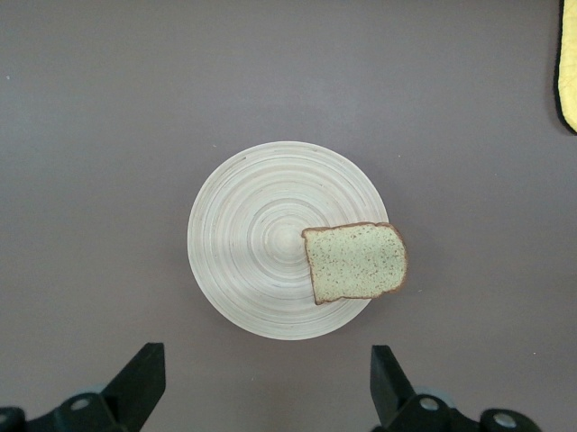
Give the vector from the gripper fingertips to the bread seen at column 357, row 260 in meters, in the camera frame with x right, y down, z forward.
0.105, -0.004, 0.339
